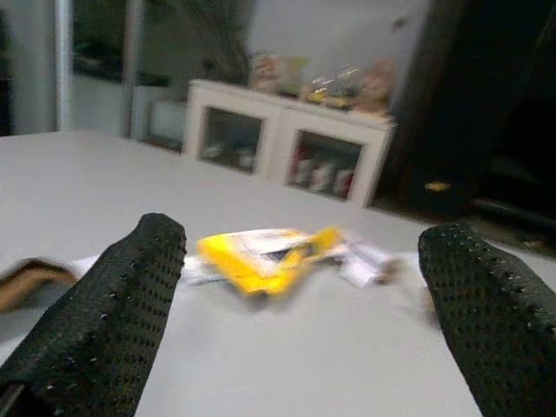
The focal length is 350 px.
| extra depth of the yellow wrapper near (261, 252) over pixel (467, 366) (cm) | 41 |
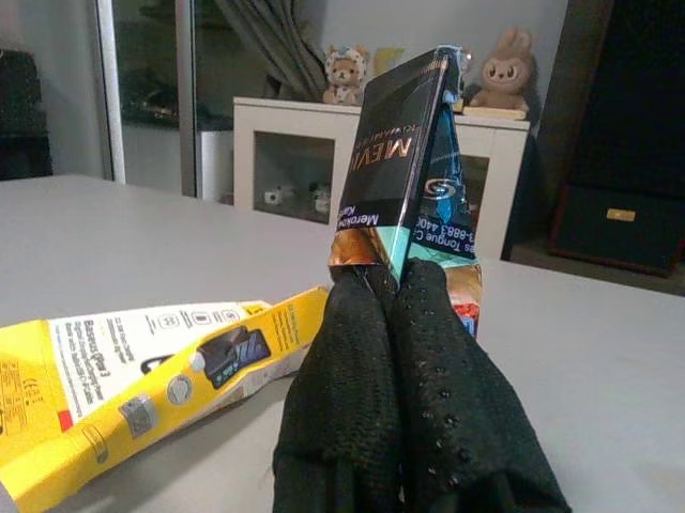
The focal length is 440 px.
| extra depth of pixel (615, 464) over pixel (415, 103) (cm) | 14 |
